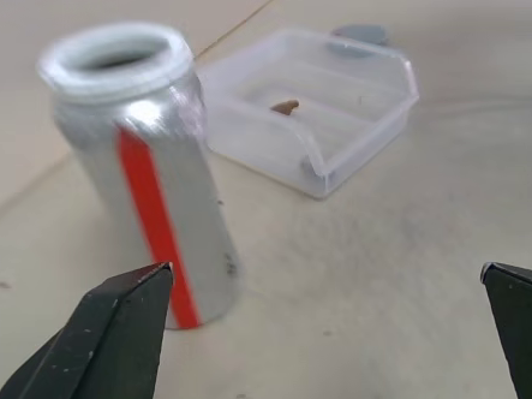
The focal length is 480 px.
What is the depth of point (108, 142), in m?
0.14
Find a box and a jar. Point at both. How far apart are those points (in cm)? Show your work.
Box: at (315, 102), depth ≈ 28.6 cm
Jar: at (147, 173), depth ≈ 14.4 cm
Offset in the image plane ≈ 9.0 cm
Depth offset = 28.6 − 14.4 = 14.2 cm
Straight-line distance = √(offset in the image plane² + depth offset²) = √(9.0² + 14.2²) = 16.8 cm
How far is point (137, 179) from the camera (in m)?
0.14
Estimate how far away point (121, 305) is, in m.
0.07
